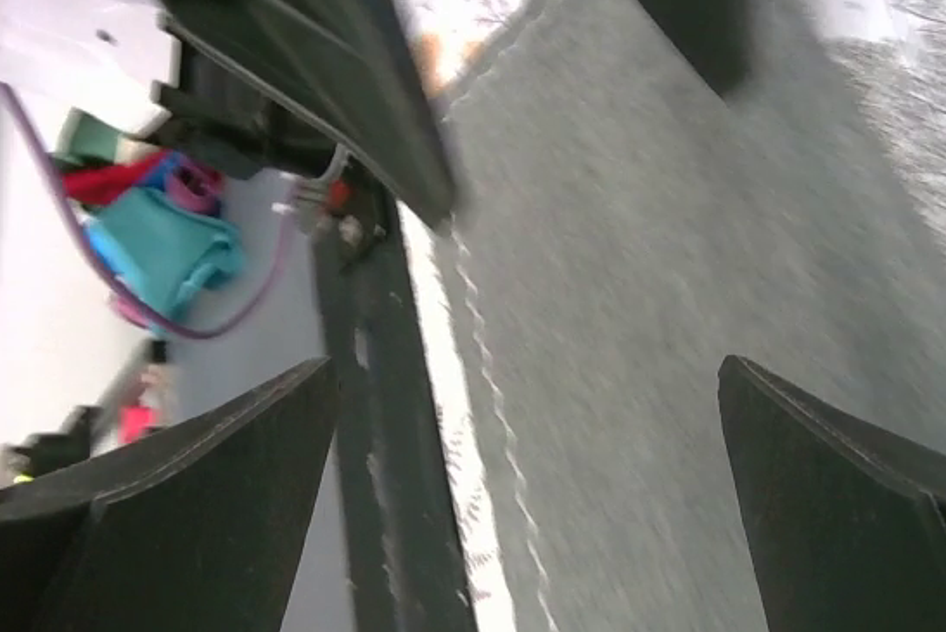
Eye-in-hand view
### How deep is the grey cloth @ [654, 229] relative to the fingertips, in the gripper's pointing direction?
Approx. 13.3 centimetres.

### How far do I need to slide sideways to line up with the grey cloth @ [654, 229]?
About 5.5 centimetres right, I think.

